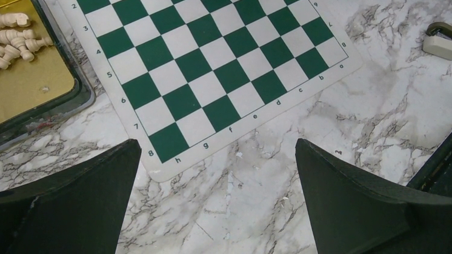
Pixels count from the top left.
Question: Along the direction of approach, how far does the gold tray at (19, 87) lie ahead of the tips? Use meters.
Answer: 0.141 m from the fingertips.

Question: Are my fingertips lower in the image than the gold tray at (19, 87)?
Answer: Yes.

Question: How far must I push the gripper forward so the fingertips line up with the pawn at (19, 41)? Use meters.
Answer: About 0.182 m.

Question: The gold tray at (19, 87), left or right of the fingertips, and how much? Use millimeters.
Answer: Something like 242 mm left.

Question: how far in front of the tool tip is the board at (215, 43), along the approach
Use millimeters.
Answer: Estimated 220 mm.

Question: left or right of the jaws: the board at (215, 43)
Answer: I'm going with left.

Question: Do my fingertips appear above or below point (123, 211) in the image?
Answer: The fingertips appear above point (123, 211) in the image.

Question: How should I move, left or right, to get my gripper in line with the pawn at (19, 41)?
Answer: The answer is left.

